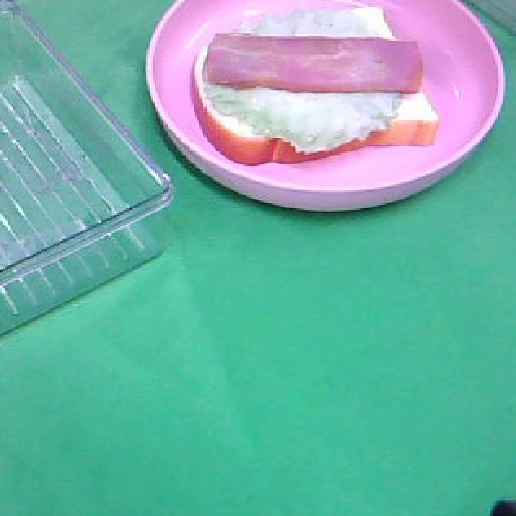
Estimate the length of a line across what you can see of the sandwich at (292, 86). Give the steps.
Actual size ≈ 13.5 cm
Edge pixels: (193, 99), (423, 69)
Size in the image = sqrt((423 - 193)^2 + (99 - 69)^2) = 232 px
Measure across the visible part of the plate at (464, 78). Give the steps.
Actual size ≈ 19.8 cm
Edge pixels: (155, 104), (500, 104)
Size in the image = 500 - 155 = 345 px
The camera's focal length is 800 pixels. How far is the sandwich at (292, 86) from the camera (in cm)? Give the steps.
Distance = focal length * actual size / size in the image = 800 * 13.5 / 232 = 46.6 cm
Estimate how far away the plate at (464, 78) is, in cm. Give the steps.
Distance = focal length * actual size / size in the image = 800 * 19.8 / 345 = 45.9 cm
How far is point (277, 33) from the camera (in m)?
0.50
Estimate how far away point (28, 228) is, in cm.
45.1
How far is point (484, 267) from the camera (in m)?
0.44
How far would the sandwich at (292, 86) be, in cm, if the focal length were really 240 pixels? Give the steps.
Distance = focal length * actual size / size in the image = 240 * 13.5 / 232 = 14.0 cm
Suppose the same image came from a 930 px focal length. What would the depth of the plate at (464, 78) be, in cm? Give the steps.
Distance = focal length * actual size / size in the image = 930 * 19.8 / 345 = 53.4 cm
